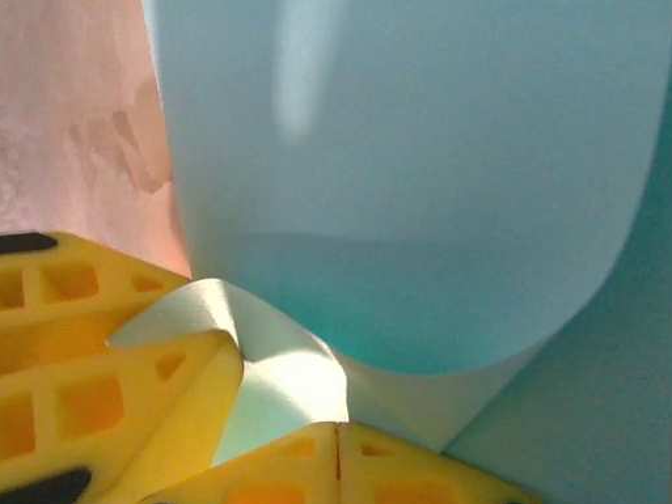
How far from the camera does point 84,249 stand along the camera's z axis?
10.8cm

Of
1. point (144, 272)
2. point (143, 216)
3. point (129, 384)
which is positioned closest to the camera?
point (129, 384)

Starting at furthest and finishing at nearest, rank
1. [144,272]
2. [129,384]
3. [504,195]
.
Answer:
[144,272], [129,384], [504,195]

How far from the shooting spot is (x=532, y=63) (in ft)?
0.18

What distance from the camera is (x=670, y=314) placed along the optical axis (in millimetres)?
50

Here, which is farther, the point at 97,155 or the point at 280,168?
the point at 97,155

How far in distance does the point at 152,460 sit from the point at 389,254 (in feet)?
0.16

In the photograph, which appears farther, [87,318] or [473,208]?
[87,318]

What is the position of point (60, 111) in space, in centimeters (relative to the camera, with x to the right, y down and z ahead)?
(-8.6, -4.4, 16.0)

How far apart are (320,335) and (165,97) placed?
0.06 metres

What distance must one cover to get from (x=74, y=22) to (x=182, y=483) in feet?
0.41

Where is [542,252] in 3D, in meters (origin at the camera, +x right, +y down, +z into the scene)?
(0.023, 0.000, 0.058)

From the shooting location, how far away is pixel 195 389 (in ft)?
0.29

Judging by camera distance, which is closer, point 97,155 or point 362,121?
point 362,121

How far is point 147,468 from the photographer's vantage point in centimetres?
7.9

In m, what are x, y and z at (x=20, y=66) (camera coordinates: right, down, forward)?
(-0.111, -0.065, 0.178)

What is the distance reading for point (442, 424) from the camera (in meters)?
0.07

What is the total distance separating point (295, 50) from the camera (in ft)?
0.26

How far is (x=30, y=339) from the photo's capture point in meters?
0.09

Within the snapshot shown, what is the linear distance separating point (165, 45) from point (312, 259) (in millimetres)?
56

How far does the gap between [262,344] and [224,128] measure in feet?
0.14

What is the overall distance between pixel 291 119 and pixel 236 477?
54 mm

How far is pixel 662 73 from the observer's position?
0.05m
